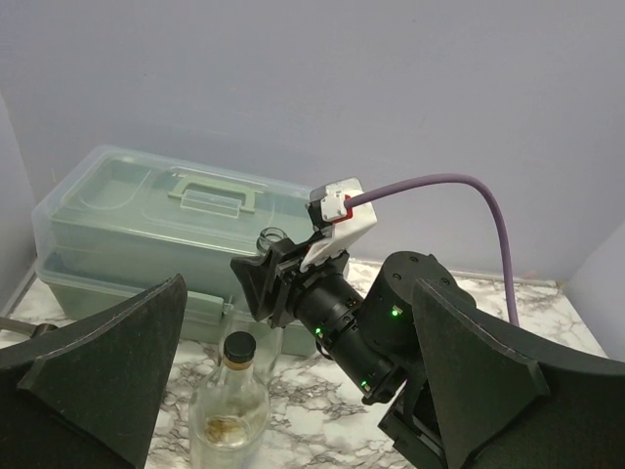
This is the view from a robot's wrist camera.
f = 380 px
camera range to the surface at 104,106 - 596 mm
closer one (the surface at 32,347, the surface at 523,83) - the surface at 32,347
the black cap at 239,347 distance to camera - 336 mm
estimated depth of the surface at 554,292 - 914 mm
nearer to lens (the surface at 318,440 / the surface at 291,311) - the surface at 291,311
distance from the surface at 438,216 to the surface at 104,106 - 638 mm
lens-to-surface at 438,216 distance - 790 mm
